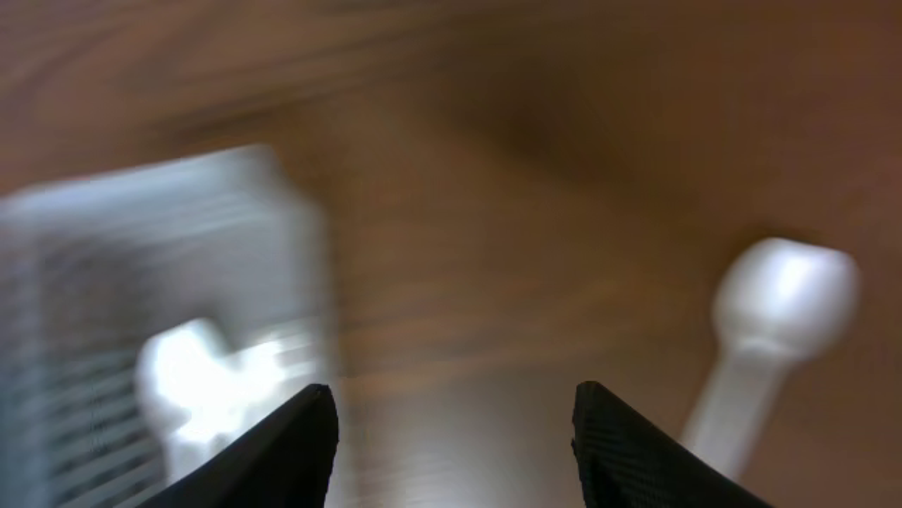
> Could you tell me how far to the left or right the white spoon located at (784, 304) is from the fingers?
18.8 centimeters to the right, approximately.
> how much further forward from the jaw tips to the white spoon located at (784, 304)
I'd say 14.9 centimeters.
